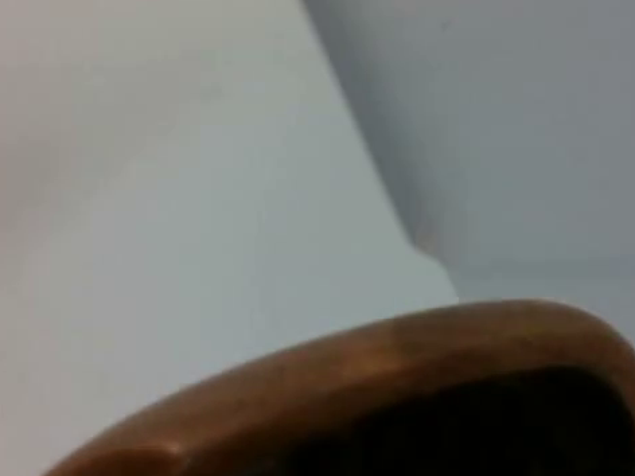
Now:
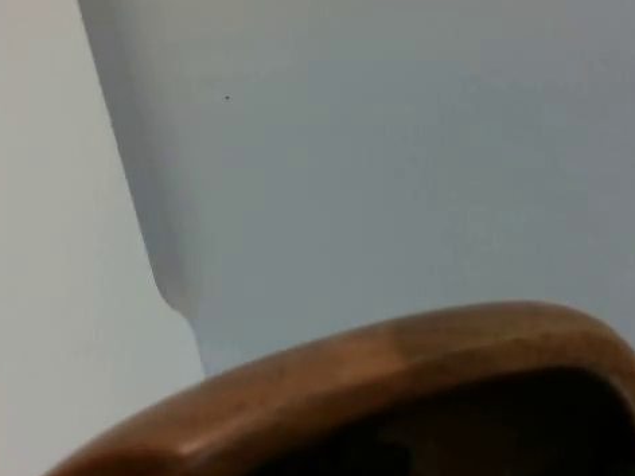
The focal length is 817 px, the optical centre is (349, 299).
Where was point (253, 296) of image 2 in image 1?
[501, 226]
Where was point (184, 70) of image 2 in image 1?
[392, 8]
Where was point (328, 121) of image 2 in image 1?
[552, 21]
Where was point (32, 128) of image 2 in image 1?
[261, 105]
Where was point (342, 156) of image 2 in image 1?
[573, 55]
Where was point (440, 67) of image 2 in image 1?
out of view
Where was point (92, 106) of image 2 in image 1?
[311, 70]
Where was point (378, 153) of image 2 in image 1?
[615, 42]
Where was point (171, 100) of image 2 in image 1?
[384, 43]
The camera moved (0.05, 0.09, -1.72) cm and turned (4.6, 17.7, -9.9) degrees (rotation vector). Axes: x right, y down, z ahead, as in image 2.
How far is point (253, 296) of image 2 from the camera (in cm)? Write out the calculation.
Match in image 1: (501, 226)
Lens distortion: small
With the camera's turn undone = (501, 226) rotated by (-4.6, -17.7, 9.9) degrees = (252, 297)
Shift in x = 252 − 253 = -1 px, too small to triangulate
Depth by eye ≈ 62.0 cm
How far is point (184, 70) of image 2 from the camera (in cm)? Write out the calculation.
Match in image 1: (392, 8)
Lens distortion: small
With the camera's turn undone = (392, 8) rotated by (-4.6, -17.7, 9.9) degrees = (183, 64)
Shift in y = 64 − 70 = -6 px, too small to triangulate
Depth by eye ≈ 55.8 cm
